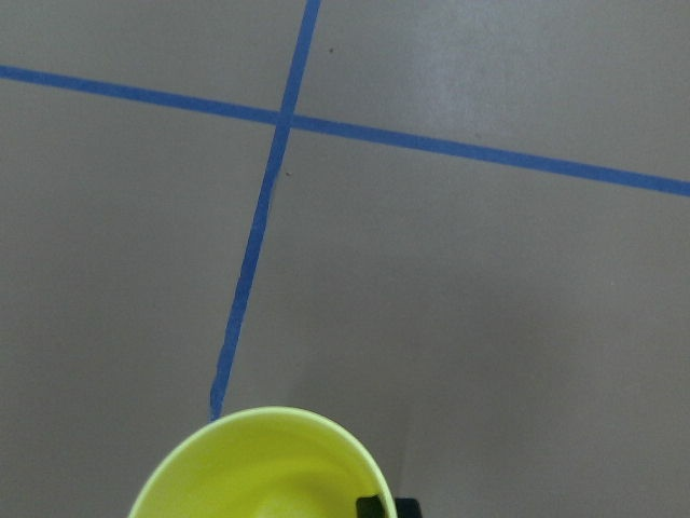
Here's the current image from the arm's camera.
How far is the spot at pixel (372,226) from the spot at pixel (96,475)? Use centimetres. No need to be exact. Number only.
24
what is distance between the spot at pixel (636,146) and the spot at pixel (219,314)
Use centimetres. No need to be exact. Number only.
30
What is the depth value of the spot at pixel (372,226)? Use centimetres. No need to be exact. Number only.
34
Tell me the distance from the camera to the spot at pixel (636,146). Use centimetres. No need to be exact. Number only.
33
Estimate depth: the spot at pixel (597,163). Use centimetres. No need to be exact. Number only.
33
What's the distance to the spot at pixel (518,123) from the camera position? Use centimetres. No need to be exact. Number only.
34
